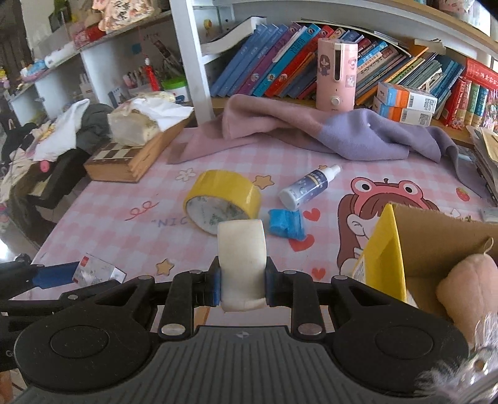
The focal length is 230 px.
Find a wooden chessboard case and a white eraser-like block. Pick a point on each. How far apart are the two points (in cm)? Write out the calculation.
Wooden chessboard case: pixel (116, 163), depth ≈ 39.4 cm
White eraser-like block: pixel (241, 239), depth ≈ 12.6 cm
Difference across the image ≈ 25.7 cm
Depth difference = 39.4 - 12.6 = 26.8 cm
Distance = sqrt(difference across the image^2 + depth difference^2) = sqrt(25.7^2 + 26.8^2) = 37.1 cm
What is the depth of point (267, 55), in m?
0.453
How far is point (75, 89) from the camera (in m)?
0.811
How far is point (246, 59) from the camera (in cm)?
47.4
